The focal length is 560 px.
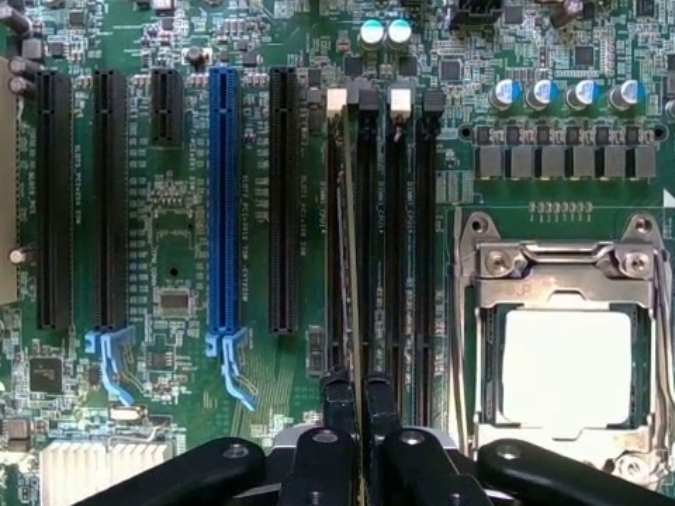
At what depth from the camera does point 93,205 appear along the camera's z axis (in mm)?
193

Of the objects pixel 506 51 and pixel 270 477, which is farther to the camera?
pixel 506 51

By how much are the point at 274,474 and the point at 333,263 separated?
100 millimetres

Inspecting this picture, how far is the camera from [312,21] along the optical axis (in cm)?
19.3

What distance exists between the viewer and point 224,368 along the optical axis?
18.2 cm

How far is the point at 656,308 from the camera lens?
0.193 metres

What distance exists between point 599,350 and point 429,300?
0.194ft

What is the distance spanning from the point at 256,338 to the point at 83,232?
0.073 meters

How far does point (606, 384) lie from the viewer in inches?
7.52

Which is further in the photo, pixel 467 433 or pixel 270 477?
pixel 467 433

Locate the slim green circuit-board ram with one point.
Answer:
(350, 260)

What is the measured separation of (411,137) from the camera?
0.192 meters

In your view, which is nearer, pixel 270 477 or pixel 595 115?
pixel 270 477

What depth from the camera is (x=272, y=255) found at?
0.610 feet

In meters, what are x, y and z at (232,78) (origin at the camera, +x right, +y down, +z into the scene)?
(-0.035, -0.059, 0.184)

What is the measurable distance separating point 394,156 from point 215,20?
80mm

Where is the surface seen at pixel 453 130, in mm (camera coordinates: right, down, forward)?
(40, -43, 194)

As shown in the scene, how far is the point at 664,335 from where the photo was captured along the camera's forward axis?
19.4cm
